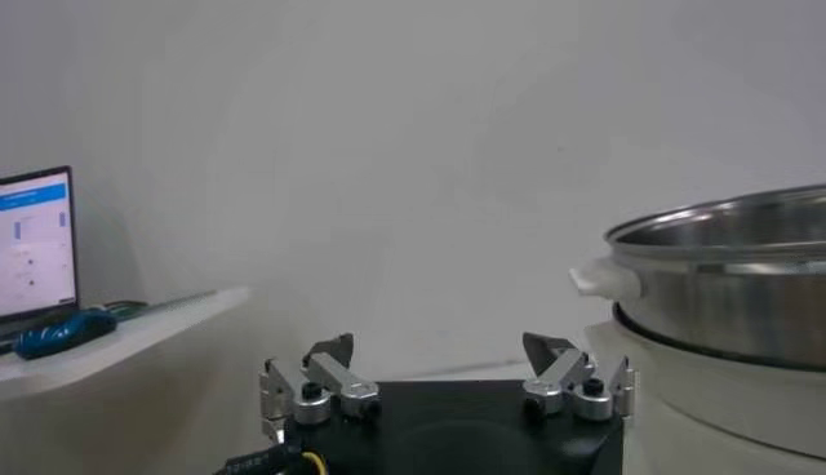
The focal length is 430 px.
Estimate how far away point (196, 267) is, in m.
0.764
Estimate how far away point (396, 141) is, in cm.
68.7
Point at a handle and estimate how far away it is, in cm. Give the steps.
Pixel: (603, 279)
Edge pixels: (572, 278), (639, 278)
Size in the image = 639 - 572 = 67 px
Real size ≈ 5.3 cm
Depth = focal length * real size / size in the image = 430 * 5.3 / 67 = 34.0 cm
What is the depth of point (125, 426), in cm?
82.9
